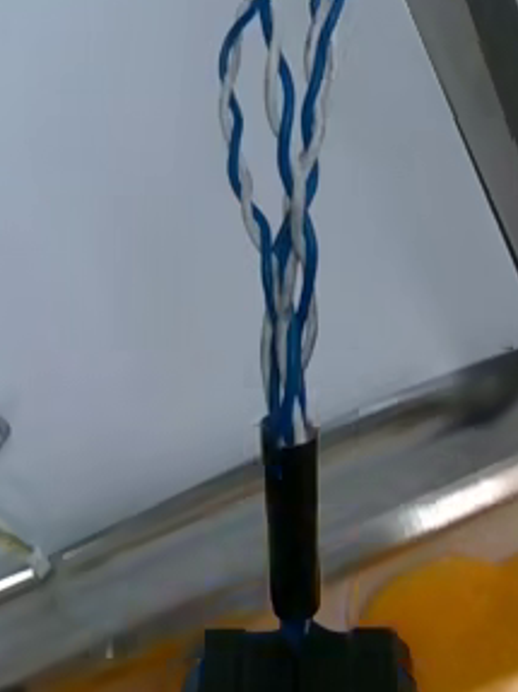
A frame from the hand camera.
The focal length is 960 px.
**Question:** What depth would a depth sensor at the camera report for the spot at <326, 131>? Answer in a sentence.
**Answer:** The spot at <326, 131> has a depth from the camera of 24.5cm.

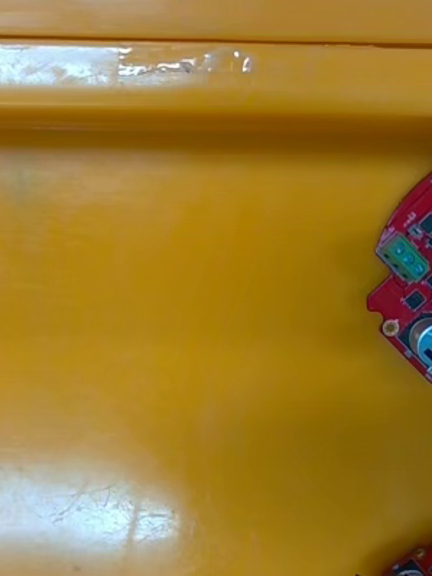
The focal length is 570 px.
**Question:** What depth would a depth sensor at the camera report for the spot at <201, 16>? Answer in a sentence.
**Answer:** The spot at <201, 16> has a depth from the camera of 13.3cm.

